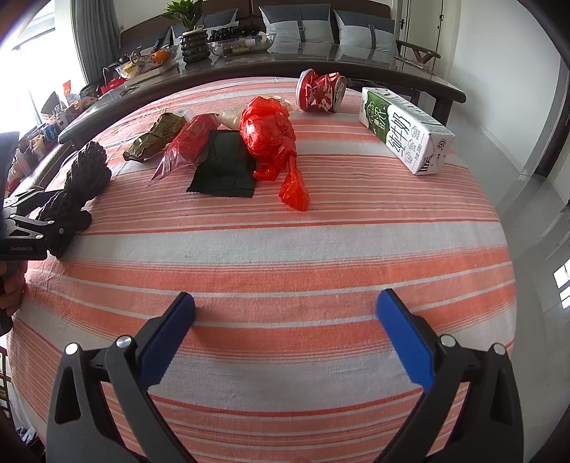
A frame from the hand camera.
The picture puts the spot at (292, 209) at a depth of 15.3 cm.
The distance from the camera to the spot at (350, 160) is 18.8 cm.
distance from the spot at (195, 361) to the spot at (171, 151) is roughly 15.4 cm
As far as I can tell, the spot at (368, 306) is 11.0 cm from the camera.
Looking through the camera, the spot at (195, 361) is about 9.4 cm away.
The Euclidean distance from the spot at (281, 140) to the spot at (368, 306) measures 13.0 cm.
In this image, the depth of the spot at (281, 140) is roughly 15.6 cm.
